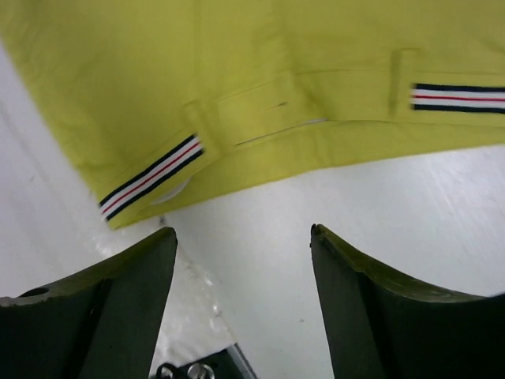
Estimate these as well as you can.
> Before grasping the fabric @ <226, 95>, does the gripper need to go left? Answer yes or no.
yes
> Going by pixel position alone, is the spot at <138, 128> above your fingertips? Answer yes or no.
yes
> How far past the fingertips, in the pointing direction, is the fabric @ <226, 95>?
15.4 cm
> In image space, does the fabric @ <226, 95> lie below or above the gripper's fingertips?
above
